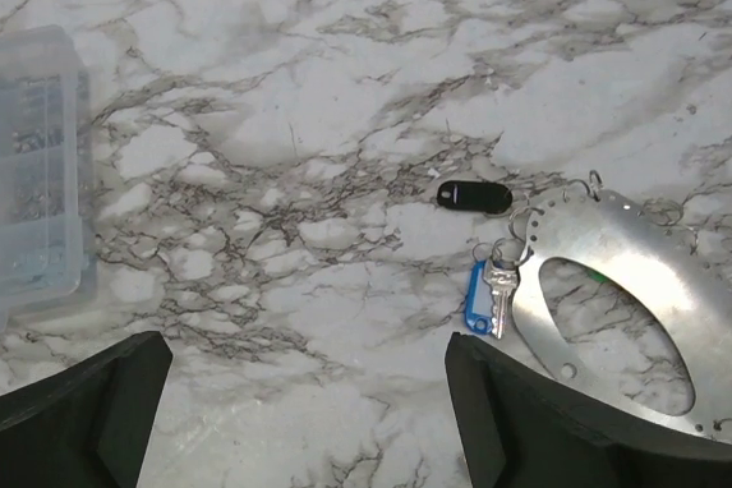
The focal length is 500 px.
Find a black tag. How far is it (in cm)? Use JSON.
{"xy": [466, 196], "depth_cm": 32.9}
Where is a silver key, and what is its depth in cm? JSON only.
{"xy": [503, 281], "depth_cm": 31.5}
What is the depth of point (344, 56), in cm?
37.8
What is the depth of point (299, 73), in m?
0.377
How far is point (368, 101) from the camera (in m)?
0.364
